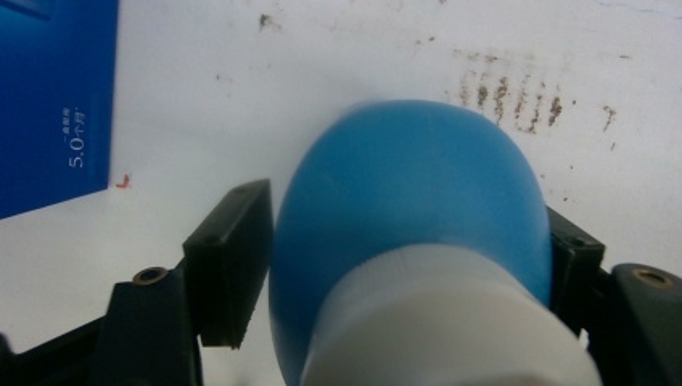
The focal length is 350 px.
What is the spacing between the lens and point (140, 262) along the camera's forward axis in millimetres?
236

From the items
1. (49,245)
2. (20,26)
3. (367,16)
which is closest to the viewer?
(20,26)

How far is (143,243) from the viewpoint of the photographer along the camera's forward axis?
0.764ft

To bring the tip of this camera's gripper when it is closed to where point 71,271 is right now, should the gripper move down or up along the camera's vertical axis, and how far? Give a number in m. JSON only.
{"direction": "down", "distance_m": 0.048}

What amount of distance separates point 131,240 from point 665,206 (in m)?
0.345

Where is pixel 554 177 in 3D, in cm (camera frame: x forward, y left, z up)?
(21.7, -13.4, 0.9)

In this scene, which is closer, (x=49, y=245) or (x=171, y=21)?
(x=171, y=21)

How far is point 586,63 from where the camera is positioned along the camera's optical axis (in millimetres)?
201

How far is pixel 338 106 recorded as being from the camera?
21.0 cm

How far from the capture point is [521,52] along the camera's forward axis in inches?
7.91

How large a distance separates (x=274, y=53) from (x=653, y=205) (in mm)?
252

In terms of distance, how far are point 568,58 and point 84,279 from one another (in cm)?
34.2

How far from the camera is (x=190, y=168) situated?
22.1 cm

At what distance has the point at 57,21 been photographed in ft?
0.532

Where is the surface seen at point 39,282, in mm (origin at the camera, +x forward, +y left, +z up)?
(240, 208, -62)

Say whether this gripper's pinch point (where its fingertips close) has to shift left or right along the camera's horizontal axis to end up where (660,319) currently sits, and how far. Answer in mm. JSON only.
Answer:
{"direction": "right", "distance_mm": 45}

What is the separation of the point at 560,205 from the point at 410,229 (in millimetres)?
195

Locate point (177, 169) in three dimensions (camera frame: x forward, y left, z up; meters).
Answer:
(0.221, 0.103, 0.014)

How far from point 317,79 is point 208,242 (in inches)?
6.07

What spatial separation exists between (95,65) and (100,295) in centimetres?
15.5

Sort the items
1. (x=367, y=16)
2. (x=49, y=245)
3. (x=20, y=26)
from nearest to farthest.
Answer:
(x=20, y=26), (x=367, y=16), (x=49, y=245)

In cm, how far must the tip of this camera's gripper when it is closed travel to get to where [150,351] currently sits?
7.4

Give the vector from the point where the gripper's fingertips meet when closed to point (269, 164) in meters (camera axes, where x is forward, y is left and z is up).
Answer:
(0.106, 0.055, 0.024)

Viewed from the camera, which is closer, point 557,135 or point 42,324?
point 557,135

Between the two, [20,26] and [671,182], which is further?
[671,182]

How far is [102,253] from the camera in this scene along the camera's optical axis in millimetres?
235

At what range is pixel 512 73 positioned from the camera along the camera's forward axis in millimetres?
204
